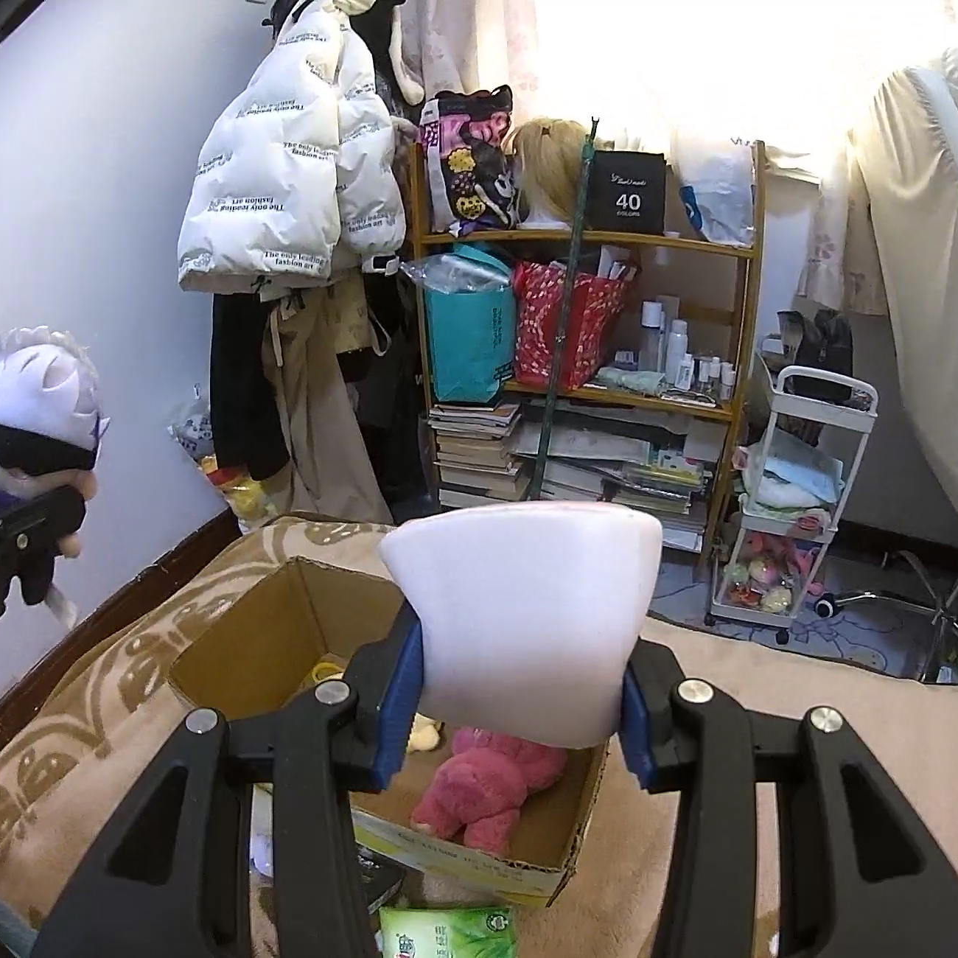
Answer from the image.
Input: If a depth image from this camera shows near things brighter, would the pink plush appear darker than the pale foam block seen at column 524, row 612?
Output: yes
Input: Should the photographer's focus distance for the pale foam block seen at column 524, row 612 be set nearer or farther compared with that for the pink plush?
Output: nearer
